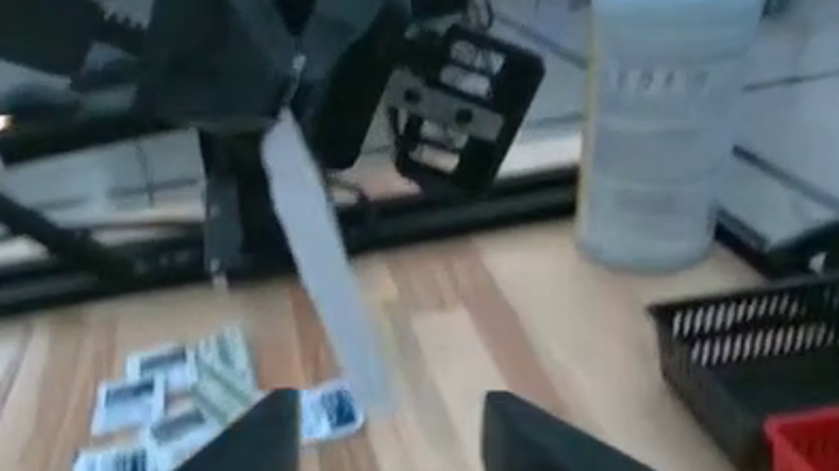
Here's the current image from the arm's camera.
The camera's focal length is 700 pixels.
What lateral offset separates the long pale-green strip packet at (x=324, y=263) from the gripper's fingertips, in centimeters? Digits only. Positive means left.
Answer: 1.2
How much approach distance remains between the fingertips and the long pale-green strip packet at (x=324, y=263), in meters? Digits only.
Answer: 0.073
